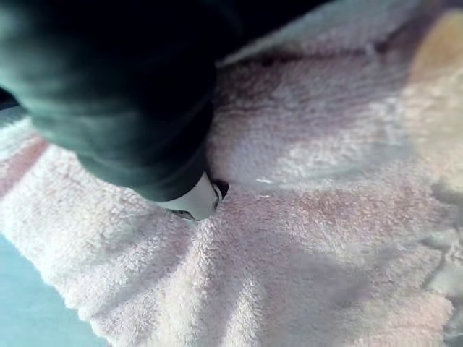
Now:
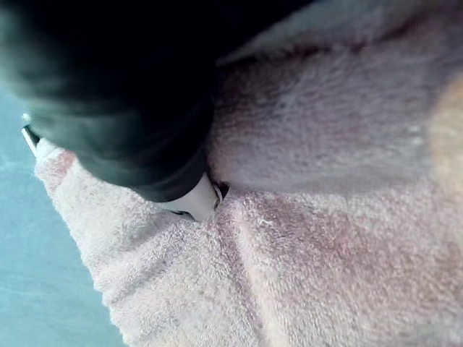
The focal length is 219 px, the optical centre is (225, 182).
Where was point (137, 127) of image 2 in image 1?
on the gripper
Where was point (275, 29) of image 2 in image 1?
moved
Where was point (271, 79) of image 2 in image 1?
moved
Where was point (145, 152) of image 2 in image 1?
on the gripper
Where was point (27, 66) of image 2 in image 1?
on the gripper
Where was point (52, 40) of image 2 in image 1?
on the gripper
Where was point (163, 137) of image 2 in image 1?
on the gripper
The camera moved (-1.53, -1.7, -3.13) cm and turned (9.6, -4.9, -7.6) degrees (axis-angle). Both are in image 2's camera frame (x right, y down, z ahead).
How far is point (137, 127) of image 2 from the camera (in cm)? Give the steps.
Same point in image 1: it moves with the camera, so can't triangulate
Depth by eye ≈ 6.0 cm
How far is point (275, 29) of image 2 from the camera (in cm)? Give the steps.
Same point in image 1: it moved, so can't triangulate
Depth by eye ≈ 7.4 cm
